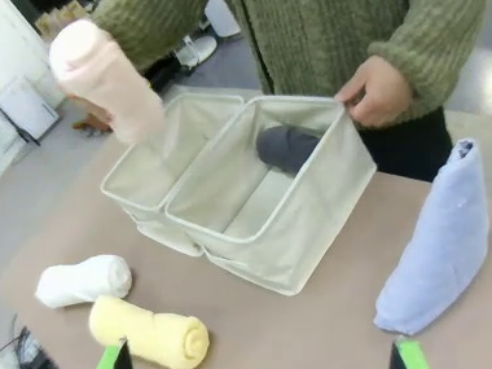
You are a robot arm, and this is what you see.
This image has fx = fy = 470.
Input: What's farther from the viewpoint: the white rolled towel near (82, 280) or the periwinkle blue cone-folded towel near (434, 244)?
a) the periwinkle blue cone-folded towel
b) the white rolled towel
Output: b
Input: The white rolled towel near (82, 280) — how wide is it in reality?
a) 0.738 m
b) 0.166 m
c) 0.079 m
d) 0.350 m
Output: c
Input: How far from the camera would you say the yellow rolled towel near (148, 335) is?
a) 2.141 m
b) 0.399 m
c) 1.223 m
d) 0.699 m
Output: d
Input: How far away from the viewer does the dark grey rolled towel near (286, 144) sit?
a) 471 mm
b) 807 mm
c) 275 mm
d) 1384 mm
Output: b
